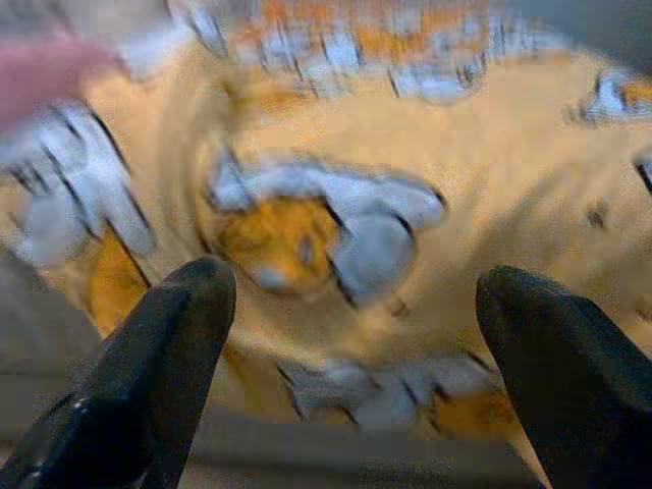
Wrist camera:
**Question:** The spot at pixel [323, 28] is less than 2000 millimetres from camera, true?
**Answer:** Yes.

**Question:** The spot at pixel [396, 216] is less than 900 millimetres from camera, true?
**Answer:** Yes.

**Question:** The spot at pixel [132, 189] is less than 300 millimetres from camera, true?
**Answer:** No.

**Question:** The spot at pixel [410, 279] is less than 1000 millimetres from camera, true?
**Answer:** Yes.

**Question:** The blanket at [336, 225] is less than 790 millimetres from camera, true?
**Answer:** Yes.

